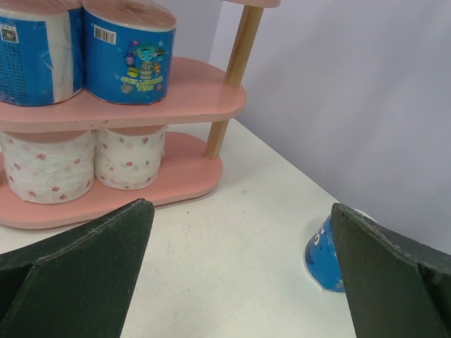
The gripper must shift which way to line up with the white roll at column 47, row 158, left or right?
left
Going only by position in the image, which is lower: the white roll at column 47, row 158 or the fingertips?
the fingertips
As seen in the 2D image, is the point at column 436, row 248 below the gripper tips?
yes
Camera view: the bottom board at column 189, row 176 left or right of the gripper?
left
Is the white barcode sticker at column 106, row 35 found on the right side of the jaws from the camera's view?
no
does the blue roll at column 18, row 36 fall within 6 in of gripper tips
no
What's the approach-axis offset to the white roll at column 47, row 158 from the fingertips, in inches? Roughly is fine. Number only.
7
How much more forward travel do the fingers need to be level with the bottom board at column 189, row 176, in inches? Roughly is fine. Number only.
11
